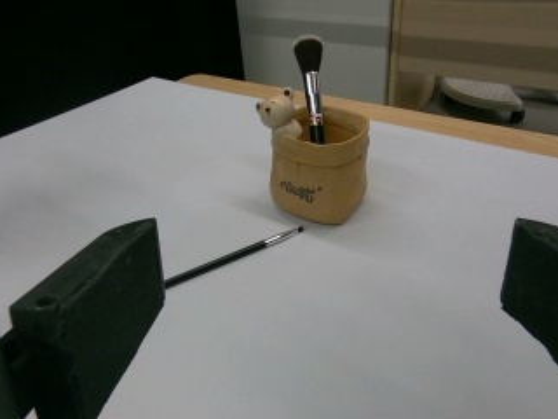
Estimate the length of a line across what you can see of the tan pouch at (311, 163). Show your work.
True size ≈ 7.4 cm
Edges: (273, 162), (365, 166)
Apparent size = sqrt((365 - 273)^2 + (166 - 162)^2) = 92 px
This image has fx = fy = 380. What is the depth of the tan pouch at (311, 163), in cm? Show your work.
Distance from the camera = focal length * true size / apparent size = 380 * 7.4 / 92 = 30.6 cm
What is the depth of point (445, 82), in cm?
190.1
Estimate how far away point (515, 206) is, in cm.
32.0
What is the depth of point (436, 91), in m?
2.04
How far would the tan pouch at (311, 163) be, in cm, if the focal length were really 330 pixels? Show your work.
Distance from the camera = focal length * true size / apparent size = 330 * 7.4 / 92 = 26.5 cm
